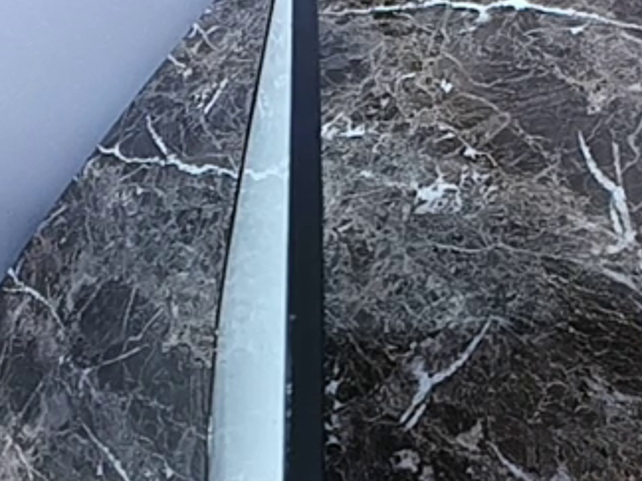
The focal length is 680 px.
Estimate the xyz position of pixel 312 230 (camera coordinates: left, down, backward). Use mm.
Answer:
(1, -2, -109)

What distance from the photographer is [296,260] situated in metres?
0.106

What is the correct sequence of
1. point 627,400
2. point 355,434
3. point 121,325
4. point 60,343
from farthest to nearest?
point 60,343, point 121,325, point 355,434, point 627,400

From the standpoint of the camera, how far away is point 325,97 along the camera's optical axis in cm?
50.9

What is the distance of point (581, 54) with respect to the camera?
395mm

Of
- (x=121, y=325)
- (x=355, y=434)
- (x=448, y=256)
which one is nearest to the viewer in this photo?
(x=355, y=434)

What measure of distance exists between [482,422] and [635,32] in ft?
0.840

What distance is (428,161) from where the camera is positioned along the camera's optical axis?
0.421 m

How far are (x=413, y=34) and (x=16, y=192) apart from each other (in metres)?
0.456

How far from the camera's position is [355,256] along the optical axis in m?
0.416

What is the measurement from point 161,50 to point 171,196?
0.256 metres

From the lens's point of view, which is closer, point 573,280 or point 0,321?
point 573,280

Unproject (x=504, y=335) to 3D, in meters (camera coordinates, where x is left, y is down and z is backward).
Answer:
(-0.094, 0.047, -0.337)

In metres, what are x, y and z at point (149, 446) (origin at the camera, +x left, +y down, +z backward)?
(0.116, 0.138, -0.432)

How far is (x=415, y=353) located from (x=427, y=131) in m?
0.151

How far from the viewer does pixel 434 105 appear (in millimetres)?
441

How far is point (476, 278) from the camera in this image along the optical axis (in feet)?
1.187

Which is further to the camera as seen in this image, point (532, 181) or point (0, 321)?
point (0, 321)

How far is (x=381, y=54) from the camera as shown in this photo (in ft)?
1.628

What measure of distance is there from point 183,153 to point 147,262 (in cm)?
10.6

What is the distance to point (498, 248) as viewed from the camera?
0.364 meters

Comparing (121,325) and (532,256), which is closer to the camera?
(532,256)

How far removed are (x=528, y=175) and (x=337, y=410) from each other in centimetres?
17.1
